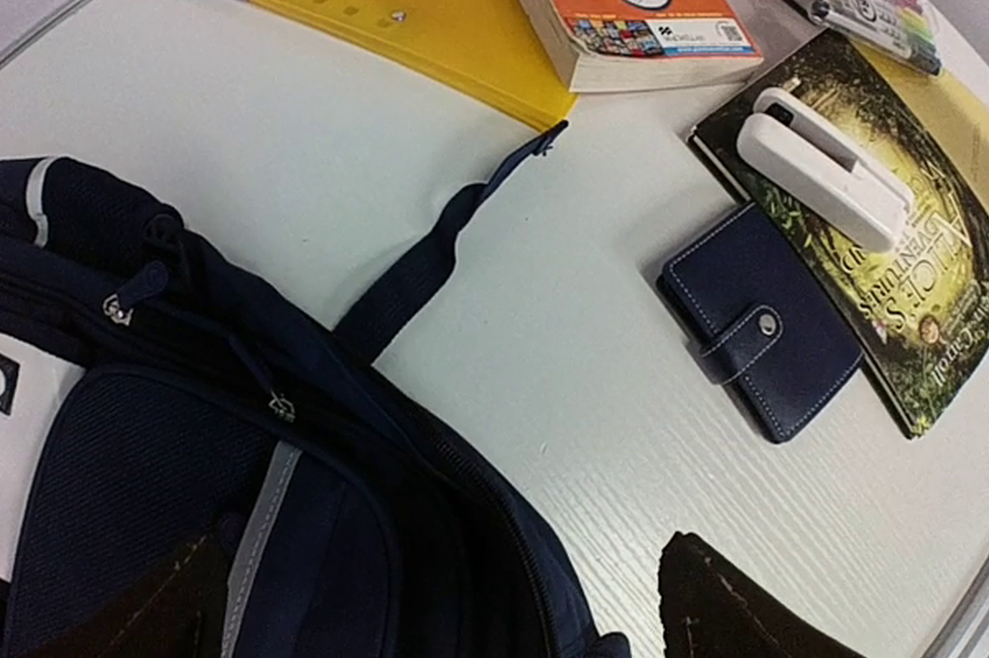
With x counting up from the image's left edge, would assigning the navy wallet at (761, 326)'s x to the dark strap at (433, 250) by mistake give an x that is too small or too large?

Too large

Sliding the dark strap at (433, 250) away from the navy wallet at (761, 326)? Push it left or right, as the camera sees it?

Left

